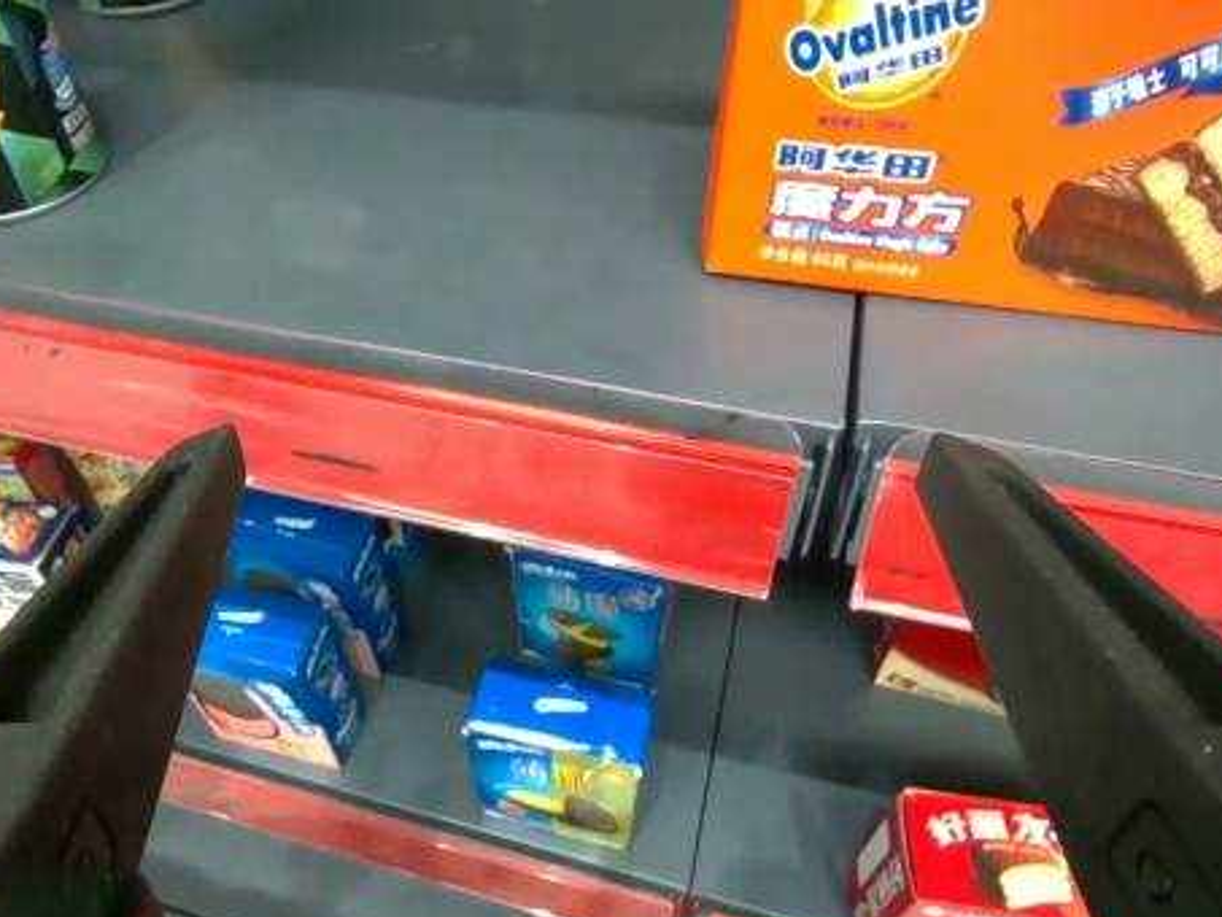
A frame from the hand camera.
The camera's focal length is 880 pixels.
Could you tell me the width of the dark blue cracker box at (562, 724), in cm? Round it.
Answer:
10
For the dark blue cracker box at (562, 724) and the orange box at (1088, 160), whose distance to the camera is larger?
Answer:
dark blue cracker box
